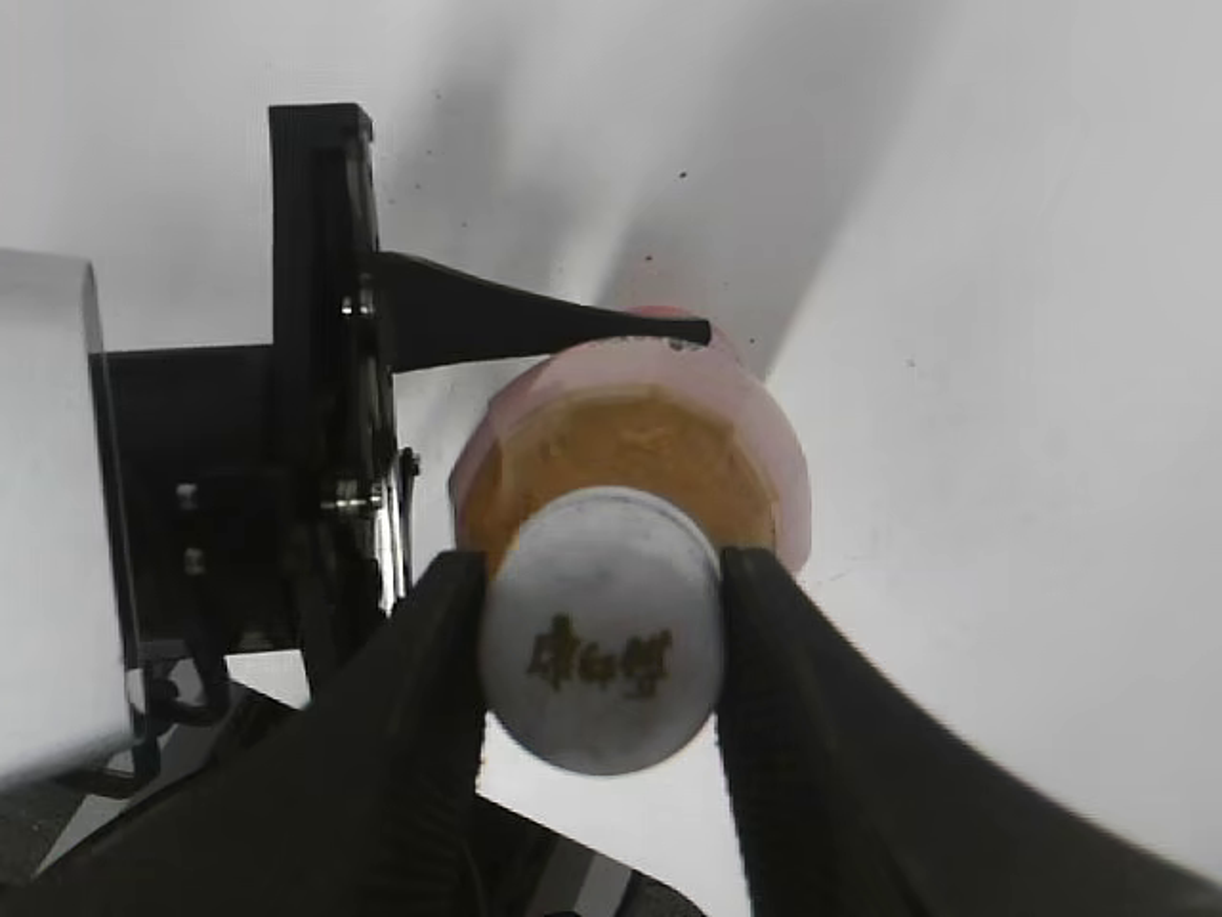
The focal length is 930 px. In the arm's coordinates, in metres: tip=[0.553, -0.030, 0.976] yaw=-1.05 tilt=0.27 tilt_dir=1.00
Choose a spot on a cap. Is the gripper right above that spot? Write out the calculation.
Cap: pixel (602, 656)
Spot straight below the gripper: (606, 620)
Gap right in the image ≈ 0.001 m
Gap up in the image ≈ 0.004 m
Image right, in the arm's axes = (cos(yaw), sin(yaw)) = (cos(-1.05), sin(-1.05)) = (0.498, -0.867)
Image up, in the arm's axes = (-sin(yaw), cos(yaw)) = (0.867, 0.498)
Move = gap right × image right + gap up × image up = 0.001 × (0.498, -0.867) + 0.004 × (0.867, 0.498) = (0.004, 0.001) m
New position = tip + move = (0.553, -0.030) + (0.004, 0.001) = (0.557, -0.029) m
Distance to move = √(0.004² + 0.001²) = 0.004 m
Lined up (within 0.02 m)? 0.004 < 0.02, so yes
